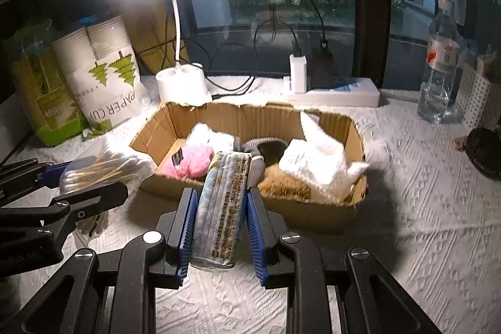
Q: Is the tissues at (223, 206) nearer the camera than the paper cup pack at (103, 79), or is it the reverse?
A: The tissues.
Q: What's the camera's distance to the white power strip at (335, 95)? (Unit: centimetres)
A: 37.1 centimetres.
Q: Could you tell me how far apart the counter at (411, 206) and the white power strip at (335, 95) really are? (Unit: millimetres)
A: 235 millimetres.
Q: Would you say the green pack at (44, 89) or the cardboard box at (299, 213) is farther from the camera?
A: The green pack.
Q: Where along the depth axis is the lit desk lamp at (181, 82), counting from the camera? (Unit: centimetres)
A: 41.5 centimetres.
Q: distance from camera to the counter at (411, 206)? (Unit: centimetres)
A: 19.5 centimetres.
